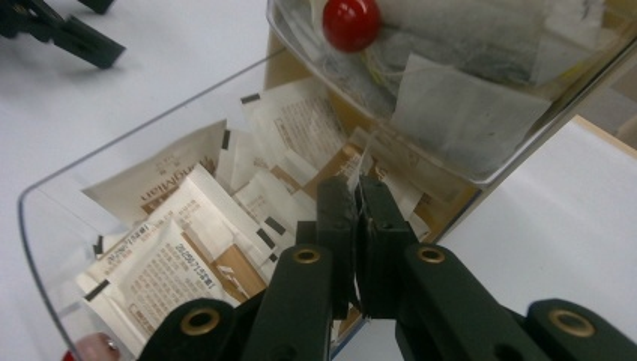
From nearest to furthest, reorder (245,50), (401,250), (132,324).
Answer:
(401,250)
(132,324)
(245,50)

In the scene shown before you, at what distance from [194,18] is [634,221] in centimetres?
43.3

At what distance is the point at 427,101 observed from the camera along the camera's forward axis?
0.101 meters

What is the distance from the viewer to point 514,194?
26.3 cm

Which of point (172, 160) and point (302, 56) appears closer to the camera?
point (302, 56)

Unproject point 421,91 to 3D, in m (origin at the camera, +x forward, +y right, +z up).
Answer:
(0.100, 0.032, 0.027)

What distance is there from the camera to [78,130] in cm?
21.1

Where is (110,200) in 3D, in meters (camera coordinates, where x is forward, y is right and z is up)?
(0.144, -0.092, -0.009)

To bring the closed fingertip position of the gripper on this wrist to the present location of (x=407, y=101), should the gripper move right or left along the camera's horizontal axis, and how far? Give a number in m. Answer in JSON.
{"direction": "right", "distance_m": 0.020}

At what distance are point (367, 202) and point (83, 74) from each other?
0.833 ft

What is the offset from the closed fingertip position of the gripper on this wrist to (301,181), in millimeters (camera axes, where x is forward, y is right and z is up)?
(43, -17, 6)

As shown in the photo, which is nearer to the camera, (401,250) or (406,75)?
(401,250)

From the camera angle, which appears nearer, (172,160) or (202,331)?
(202,331)

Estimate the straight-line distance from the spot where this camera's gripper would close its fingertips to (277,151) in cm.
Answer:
6.2

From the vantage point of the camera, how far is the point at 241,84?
0.163 metres

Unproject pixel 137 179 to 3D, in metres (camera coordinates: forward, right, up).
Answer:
(0.147, -0.082, 0.000)

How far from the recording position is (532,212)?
10.07 inches

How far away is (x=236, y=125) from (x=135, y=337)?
0.327ft

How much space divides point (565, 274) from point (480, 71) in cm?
21.3

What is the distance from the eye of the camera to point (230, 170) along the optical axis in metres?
0.158

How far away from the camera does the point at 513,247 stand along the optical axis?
0.230 m

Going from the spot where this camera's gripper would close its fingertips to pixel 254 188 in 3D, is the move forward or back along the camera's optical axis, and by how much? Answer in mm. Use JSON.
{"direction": "forward", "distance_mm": 37}

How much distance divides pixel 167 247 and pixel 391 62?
0.103 metres

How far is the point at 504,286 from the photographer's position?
0.210 m

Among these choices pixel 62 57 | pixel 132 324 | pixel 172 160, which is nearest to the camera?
pixel 132 324

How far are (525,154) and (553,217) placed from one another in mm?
207

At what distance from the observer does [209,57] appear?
283mm
